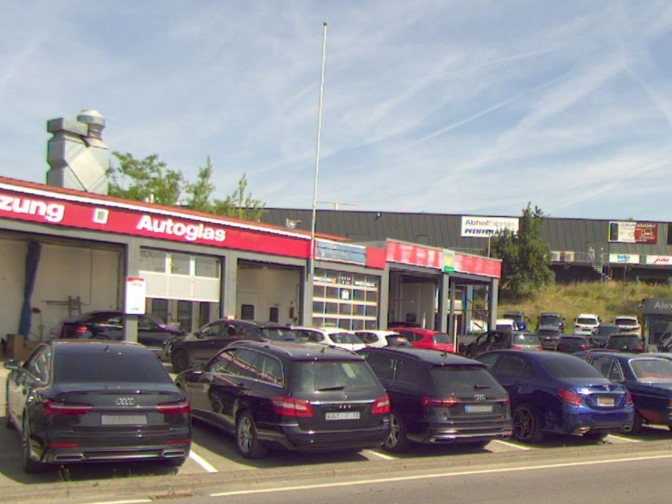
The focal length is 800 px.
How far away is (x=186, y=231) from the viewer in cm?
2569

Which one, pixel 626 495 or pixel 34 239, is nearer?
pixel 626 495

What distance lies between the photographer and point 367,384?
10.5 metres

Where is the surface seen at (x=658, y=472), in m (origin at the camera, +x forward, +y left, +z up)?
(9.26, -3.96, -2.57)

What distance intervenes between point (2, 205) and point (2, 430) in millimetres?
11175

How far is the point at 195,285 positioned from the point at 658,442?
17.2 m

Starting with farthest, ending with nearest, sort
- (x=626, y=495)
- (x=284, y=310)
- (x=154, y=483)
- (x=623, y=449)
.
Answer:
(x=284, y=310) > (x=623, y=449) > (x=154, y=483) > (x=626, y=495)

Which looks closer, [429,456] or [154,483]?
[154,483]

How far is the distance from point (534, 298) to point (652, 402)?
2178 inches

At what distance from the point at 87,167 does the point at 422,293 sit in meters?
17.7

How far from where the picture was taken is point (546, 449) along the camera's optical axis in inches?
433

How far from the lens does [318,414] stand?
10034 millimetres

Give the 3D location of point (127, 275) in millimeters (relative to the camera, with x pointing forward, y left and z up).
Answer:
(23837, 6025, -697)

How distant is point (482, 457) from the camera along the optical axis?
10.4 meters

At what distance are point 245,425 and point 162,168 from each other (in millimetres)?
39908

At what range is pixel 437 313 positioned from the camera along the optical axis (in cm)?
3655

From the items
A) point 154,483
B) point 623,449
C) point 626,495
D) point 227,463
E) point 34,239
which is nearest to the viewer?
point 626,495

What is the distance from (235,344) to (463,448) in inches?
151

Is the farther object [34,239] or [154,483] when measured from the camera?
[34,239]

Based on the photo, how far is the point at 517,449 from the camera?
10.7 metres

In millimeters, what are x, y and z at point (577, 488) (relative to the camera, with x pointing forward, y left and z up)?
(8187, -2604, -2428)

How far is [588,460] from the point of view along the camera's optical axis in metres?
10.2

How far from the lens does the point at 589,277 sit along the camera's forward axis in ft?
249
